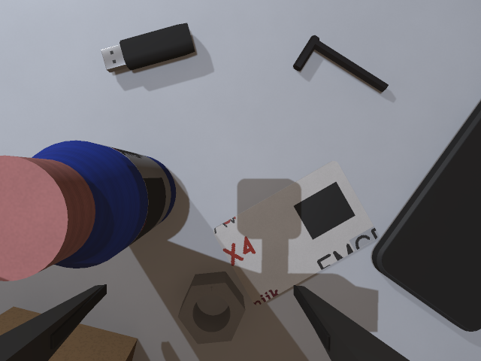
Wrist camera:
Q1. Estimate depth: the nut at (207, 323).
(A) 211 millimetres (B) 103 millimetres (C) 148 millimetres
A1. C

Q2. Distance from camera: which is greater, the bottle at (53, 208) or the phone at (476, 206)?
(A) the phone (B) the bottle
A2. A

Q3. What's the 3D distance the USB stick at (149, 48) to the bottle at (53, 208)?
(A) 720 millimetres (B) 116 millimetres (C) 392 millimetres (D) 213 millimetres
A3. B

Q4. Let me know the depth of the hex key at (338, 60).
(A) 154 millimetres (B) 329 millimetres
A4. A

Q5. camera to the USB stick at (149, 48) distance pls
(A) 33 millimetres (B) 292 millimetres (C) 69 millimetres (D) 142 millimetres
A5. D

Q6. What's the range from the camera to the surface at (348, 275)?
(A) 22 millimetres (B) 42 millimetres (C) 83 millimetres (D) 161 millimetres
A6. D

